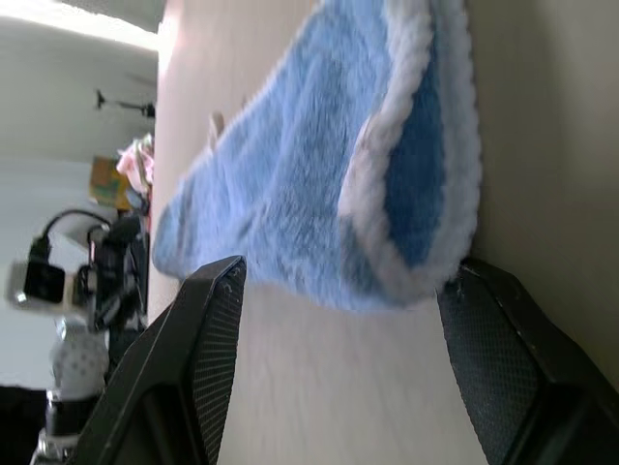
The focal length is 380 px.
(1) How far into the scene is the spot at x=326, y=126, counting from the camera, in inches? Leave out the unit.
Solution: 4.6
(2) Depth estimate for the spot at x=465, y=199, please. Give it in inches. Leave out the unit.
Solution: 3.2
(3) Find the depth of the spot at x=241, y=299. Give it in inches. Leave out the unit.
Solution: 3.6
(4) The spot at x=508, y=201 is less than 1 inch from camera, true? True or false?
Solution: False
